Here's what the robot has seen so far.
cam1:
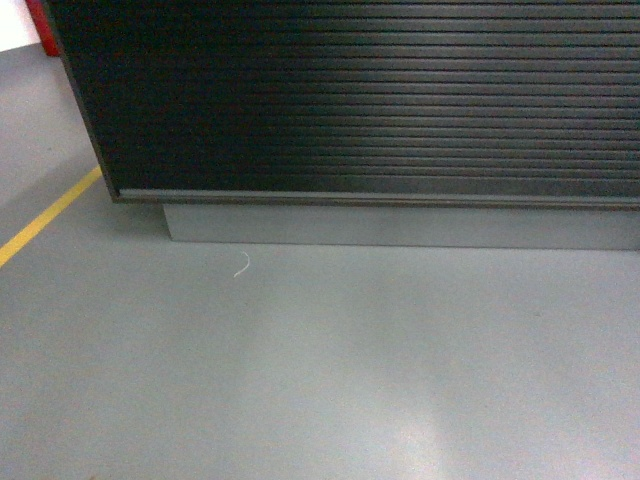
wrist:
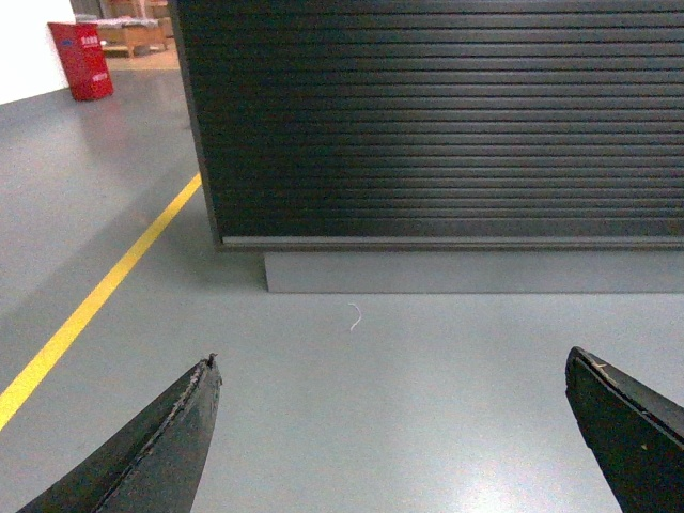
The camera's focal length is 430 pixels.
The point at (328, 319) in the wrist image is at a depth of 1011 millimetres.
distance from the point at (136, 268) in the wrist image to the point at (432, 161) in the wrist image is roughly 885 millimetres
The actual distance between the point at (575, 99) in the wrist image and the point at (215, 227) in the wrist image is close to 766 millimetres.
